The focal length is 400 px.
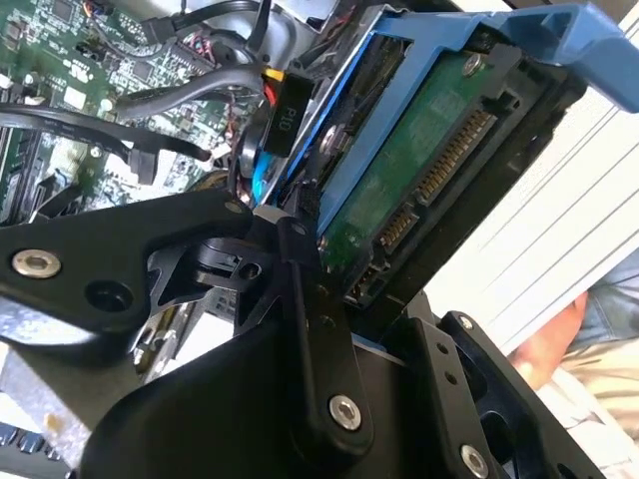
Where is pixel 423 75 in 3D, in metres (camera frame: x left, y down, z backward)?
(-0.030, -0.046, -0.110)

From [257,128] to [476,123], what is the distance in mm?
144

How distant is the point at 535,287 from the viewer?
416 mm

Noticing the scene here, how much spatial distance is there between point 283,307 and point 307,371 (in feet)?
0.075

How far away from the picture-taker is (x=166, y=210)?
0.297ft

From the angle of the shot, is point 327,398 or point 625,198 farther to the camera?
point 625,198

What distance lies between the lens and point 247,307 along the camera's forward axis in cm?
10.6

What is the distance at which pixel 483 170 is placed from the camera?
0.088m

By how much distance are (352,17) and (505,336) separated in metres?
0.393

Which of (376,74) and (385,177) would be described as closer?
(385,177)

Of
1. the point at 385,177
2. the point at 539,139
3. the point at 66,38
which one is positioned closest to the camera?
the point at 539,139

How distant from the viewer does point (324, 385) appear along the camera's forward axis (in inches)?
2.62

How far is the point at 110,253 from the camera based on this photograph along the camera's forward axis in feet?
0.234

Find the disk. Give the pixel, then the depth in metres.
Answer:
(424,175), 0.096 metres

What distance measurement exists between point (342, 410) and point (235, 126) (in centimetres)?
27.6

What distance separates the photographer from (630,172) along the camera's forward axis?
350 mm

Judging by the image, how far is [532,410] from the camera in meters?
0.091

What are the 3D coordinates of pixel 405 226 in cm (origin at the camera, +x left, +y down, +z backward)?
(-2.2, -0.3, -10.0)
